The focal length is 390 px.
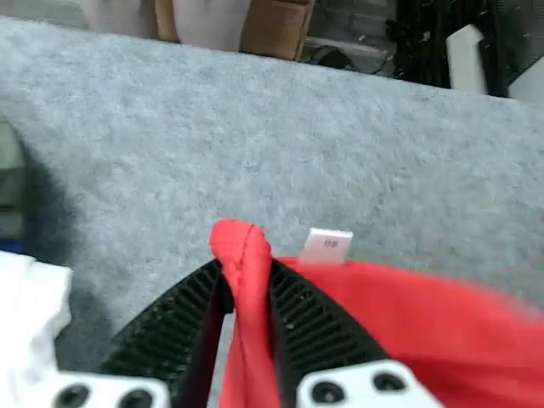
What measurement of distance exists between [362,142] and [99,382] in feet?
0.732

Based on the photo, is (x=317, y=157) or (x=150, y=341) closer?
(x=150, y=341)

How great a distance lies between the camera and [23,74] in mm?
273

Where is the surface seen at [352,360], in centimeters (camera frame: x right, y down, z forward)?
(1.9, 3.5, 8.4)

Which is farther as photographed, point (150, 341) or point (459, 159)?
point (459, 159)

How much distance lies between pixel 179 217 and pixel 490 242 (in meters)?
0.193

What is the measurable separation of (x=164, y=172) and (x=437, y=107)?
0.192 m

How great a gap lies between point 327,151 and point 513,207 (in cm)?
12.3

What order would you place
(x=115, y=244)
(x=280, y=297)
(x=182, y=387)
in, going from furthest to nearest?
(x=115, y=244) > (x=280, y=297) > (x=182, y=387)

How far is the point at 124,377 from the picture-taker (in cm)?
7.7

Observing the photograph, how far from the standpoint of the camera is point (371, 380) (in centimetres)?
7.4

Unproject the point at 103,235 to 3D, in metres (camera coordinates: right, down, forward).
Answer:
(-0.097, 0.022, 0.236)

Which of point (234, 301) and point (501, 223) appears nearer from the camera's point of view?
point (234, 301)

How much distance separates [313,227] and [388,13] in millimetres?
1220

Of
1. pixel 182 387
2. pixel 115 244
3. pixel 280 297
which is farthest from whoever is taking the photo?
pixel 115 244

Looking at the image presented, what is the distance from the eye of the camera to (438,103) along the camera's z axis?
0.272m

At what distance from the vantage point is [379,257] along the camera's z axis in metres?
0.236

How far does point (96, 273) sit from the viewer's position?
22.9cm

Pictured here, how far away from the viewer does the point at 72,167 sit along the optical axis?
0.250 metres

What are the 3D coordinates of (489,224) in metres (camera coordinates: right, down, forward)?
(0.142, 0.016, 0.243)

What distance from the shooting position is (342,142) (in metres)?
0.260

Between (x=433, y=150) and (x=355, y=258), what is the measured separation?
0.092 metres

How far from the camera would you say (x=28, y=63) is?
27.6cm
